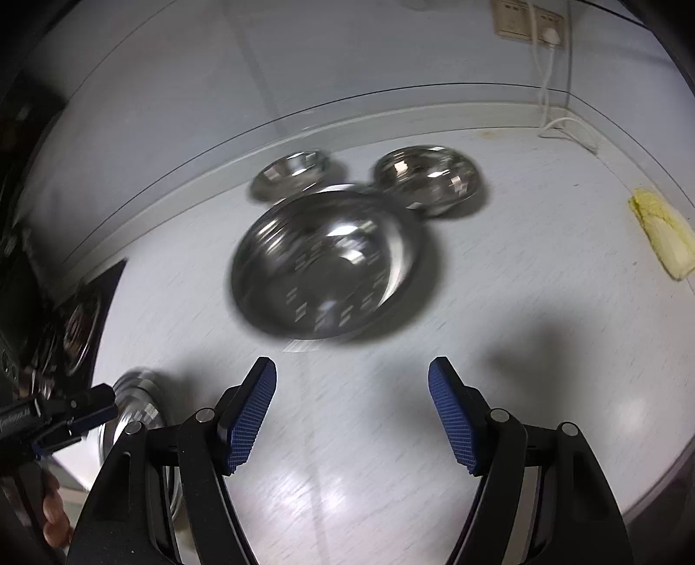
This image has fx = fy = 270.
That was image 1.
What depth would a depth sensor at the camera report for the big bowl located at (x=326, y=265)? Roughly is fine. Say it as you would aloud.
two hundred seventy-five millimetres
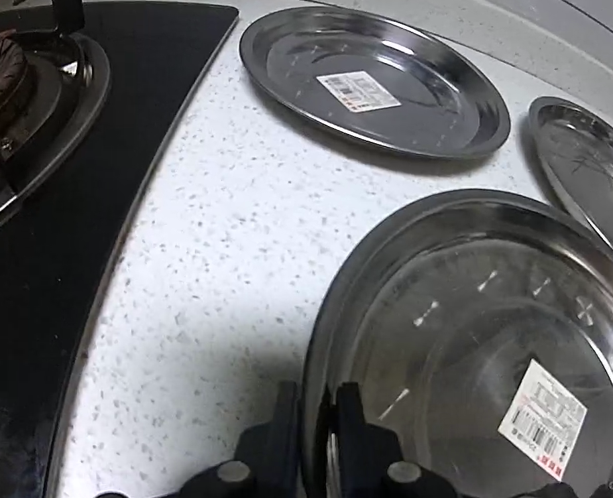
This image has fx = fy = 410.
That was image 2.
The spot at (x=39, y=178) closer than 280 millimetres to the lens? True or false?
true
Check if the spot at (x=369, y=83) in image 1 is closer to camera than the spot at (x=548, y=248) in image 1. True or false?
false
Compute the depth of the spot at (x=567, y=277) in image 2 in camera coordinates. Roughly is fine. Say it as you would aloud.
one hundred seventy-one millimetres
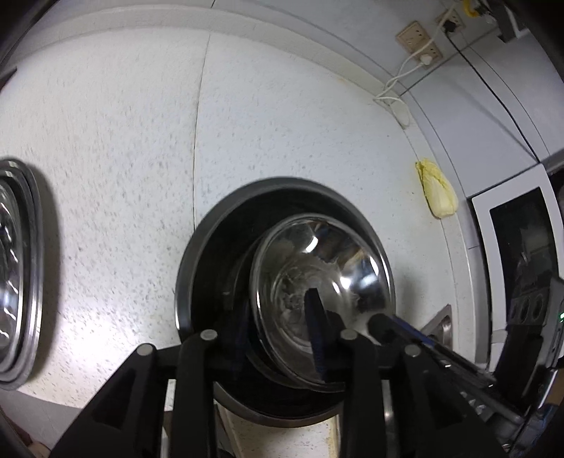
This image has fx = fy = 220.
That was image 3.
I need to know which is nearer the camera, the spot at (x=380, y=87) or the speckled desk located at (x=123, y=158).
the speckled desk located at (x=123, y=158)
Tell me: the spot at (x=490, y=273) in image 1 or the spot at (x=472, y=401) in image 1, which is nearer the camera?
the spot at (x=472, y=401) in image 1
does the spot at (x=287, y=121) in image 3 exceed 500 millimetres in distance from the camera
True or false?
false
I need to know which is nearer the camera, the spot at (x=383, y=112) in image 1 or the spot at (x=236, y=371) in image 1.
the spot at (x=236, y=371) in image 1
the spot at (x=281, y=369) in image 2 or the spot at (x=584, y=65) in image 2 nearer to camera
the spot at (x=281, y=369) in image 2
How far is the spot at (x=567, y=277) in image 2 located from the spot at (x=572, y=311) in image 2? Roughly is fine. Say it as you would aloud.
seventeen millimetres
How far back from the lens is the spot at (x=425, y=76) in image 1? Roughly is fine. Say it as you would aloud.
three hundred four millimetres
